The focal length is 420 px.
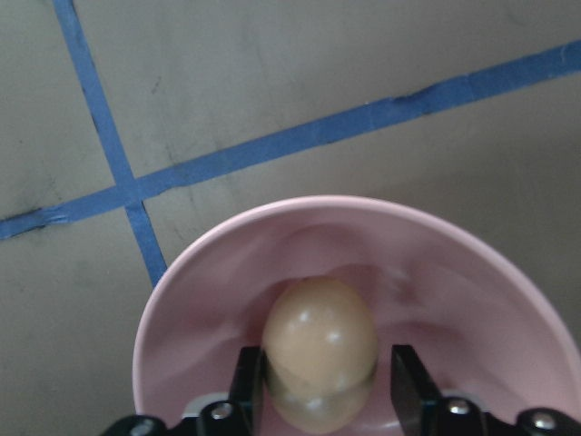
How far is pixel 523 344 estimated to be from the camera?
0.121 m

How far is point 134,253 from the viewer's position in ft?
0.642

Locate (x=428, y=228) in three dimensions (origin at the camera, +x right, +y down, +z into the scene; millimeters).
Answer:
(34, 3, 108)

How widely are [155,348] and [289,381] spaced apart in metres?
0.047

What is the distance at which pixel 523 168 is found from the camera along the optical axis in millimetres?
147

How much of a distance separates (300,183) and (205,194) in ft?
0.139

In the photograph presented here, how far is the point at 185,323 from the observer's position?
14.7 centimetres

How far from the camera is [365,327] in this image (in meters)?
0.148

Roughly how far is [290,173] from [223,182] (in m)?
0.030

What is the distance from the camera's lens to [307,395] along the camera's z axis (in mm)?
143

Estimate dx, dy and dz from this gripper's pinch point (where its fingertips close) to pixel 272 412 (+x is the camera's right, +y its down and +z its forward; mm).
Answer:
(-21, 20, 8)

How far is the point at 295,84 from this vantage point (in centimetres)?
16.2

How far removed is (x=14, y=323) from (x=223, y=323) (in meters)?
0.137

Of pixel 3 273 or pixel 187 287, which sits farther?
pixel 3 273

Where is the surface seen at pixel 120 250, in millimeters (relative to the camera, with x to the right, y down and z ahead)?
(-82, 15, 198)

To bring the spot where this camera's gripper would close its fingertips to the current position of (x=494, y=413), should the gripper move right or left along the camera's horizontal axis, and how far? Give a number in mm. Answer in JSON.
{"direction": "right", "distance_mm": 54}

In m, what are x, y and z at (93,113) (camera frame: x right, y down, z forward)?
(-0.090, -0.047, 0.187)

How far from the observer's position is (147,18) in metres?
0.173

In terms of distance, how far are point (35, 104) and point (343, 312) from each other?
168 millimetres

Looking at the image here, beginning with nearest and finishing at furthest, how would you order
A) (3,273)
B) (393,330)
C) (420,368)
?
1. (420,368)
2. (393,330)
3. (3,273)

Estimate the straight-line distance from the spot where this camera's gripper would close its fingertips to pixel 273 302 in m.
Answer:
0.033

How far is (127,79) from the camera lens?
0.180m

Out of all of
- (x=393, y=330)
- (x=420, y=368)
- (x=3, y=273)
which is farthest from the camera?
(x=3, y=273)

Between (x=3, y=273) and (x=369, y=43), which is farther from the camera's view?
(x=3, y=273)

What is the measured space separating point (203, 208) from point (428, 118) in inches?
3.87

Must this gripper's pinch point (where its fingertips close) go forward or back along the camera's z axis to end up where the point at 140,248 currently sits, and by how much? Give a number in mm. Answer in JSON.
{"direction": "forward", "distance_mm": 34}
